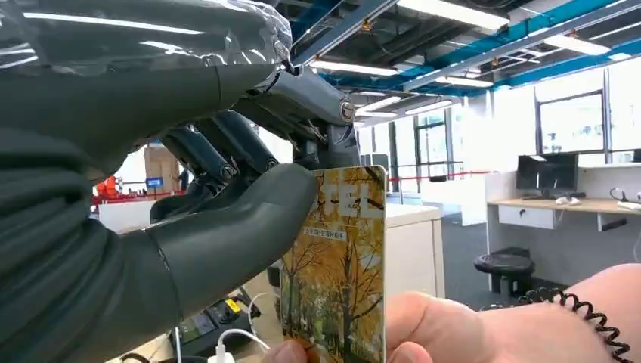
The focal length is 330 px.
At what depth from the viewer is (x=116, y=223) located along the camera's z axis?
1.40 m

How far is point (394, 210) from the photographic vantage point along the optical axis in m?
0.48

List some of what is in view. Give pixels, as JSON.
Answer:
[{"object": "card", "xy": [336, 265]}]

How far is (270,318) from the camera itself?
683 mm
